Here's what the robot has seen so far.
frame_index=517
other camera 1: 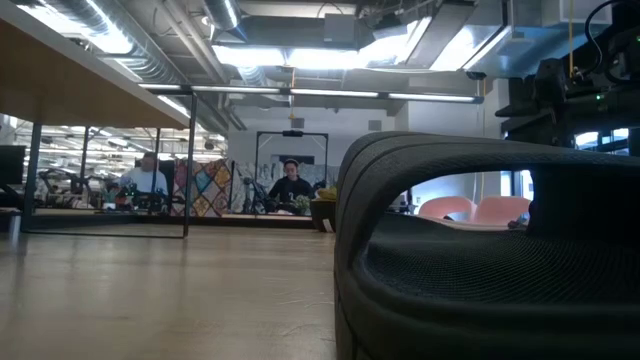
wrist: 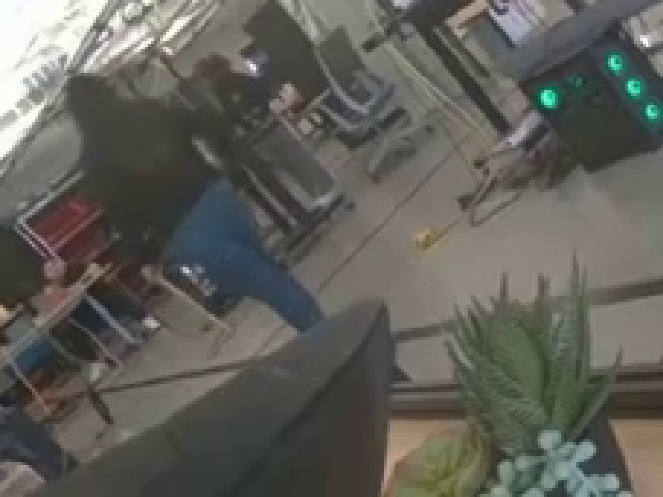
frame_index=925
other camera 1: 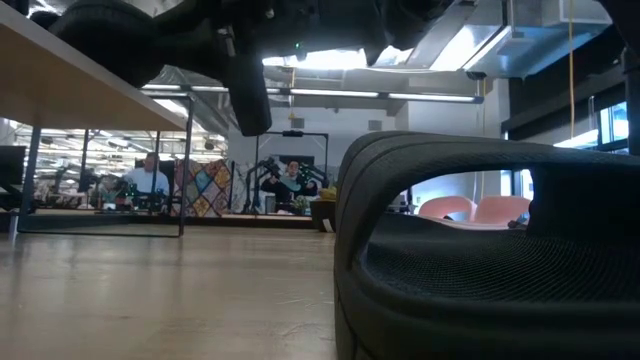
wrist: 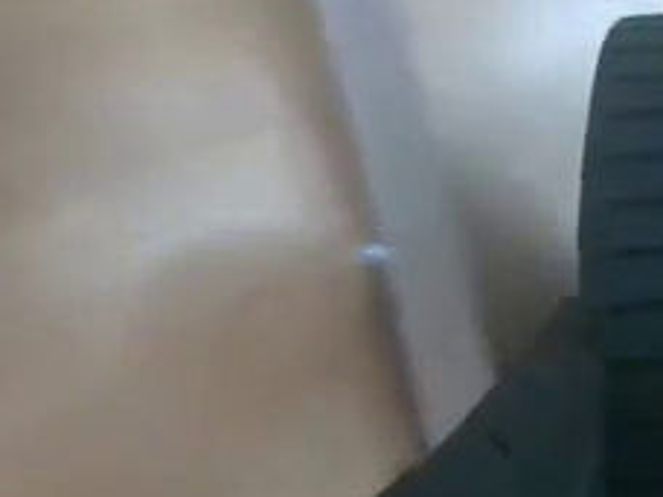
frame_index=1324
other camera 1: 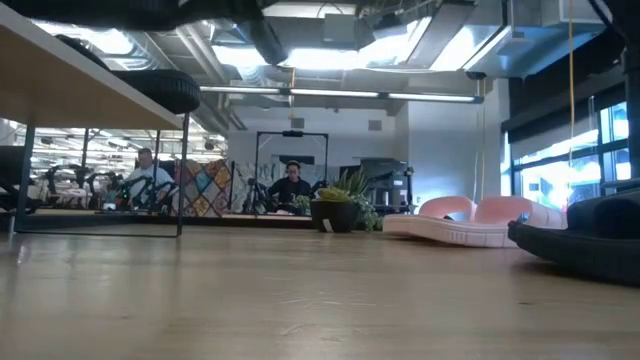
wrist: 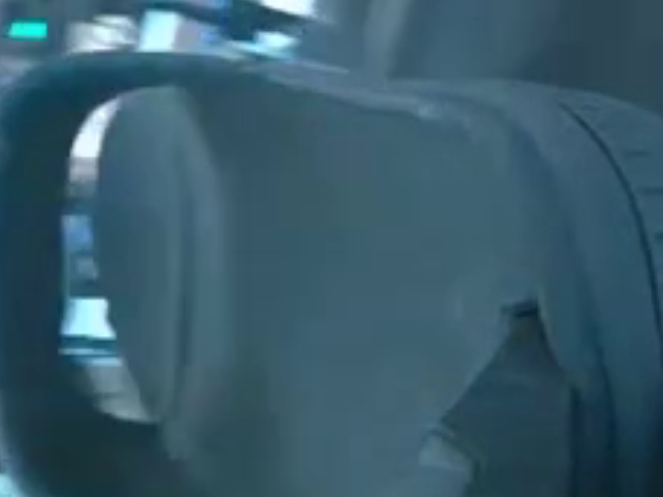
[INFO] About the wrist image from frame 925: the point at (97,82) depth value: 0.26 meters
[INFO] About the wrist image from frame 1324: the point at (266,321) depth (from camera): 0.18 meters
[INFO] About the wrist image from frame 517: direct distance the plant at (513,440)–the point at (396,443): 0.32 meters
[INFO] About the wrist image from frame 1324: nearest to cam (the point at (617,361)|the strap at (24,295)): The point at (617,361)
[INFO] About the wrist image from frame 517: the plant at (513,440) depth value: 0.38 meters
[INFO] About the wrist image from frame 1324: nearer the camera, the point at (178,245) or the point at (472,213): The point at (472,213)
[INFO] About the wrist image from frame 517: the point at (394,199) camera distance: 4.52 meters
